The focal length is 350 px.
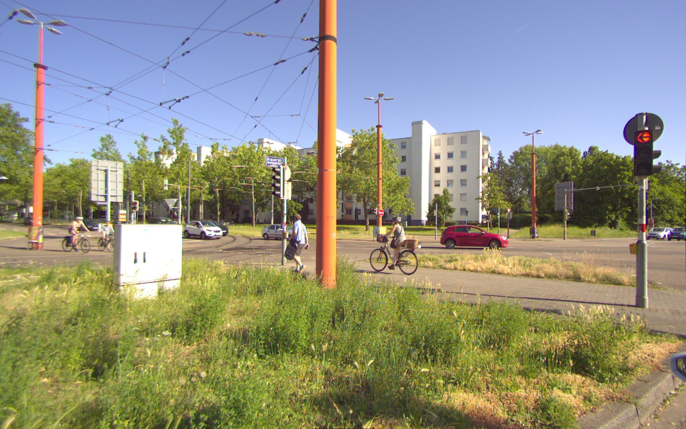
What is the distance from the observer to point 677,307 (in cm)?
644

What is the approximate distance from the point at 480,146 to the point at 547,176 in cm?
1803

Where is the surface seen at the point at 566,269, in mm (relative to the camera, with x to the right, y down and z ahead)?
(6402, 1453, 10175)

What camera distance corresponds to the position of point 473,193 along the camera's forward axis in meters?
69.6

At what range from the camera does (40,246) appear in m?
19.8

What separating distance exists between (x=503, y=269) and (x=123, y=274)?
10042 millimetres

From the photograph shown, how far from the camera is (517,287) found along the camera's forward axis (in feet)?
26.7

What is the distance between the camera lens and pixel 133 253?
6627mm

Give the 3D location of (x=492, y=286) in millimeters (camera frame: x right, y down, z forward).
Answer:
(3415, 1540, 8179)

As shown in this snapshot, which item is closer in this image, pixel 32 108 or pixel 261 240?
pixel 32 108

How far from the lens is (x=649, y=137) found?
657cm

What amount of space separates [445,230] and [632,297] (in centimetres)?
1564

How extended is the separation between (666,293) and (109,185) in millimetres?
35019

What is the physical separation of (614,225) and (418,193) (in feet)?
110

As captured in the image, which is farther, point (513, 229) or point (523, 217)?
point (523, 217)

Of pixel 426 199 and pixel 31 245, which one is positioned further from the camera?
pixel 426 199

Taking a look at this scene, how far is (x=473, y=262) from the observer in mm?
11695

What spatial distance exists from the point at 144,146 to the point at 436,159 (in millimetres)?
52961

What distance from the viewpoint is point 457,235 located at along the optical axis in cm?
2199

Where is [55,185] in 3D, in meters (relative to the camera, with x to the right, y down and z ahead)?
(-56.28, -5.84, 68.28)

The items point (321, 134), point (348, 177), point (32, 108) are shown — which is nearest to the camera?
point (321, 134)

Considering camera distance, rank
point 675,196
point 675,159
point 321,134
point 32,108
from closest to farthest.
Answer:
point 321,134, point 32,108, point 675,196, point 675,159

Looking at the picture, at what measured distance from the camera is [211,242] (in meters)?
25.4
